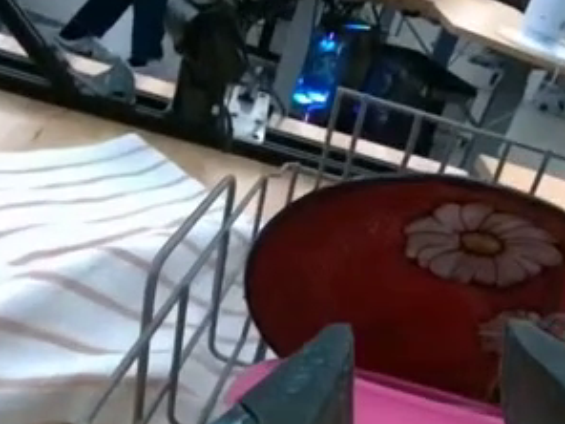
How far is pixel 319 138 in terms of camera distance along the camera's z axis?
0.90 meters

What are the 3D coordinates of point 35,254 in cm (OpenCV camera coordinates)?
(-18.1, 3.3, 48.1)

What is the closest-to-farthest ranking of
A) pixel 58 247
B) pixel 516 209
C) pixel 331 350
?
pixel 331 350 → pixel 516 209 → pixel 58 247

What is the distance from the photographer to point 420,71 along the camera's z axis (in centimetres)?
272.0

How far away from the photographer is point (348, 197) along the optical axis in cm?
30.4

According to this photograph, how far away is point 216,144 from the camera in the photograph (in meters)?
0.76

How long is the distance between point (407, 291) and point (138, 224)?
0.979 ft

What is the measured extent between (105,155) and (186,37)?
15.5 centimetres

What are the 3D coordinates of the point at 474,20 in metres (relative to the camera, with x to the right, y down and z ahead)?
(0.705, -0.700, 2.235)

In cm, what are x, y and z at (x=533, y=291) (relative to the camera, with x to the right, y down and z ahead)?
(12.9, 4.0, 30.2)

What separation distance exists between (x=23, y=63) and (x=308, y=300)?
569mm

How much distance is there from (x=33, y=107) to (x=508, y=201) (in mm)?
604

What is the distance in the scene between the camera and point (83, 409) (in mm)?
353

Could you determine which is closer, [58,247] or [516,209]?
[516,209]

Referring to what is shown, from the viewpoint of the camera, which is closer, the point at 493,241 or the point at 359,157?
the point at 493,241

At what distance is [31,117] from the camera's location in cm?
71.0

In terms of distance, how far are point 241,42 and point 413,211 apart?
0.46 m

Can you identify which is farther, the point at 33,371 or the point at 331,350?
the point at 33,371

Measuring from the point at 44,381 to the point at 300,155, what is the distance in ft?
1.62

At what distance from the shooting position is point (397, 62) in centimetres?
275.9

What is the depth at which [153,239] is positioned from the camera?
1.414ft

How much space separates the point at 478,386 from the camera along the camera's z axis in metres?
0.36

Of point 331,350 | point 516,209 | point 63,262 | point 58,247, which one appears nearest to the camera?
point 331,350
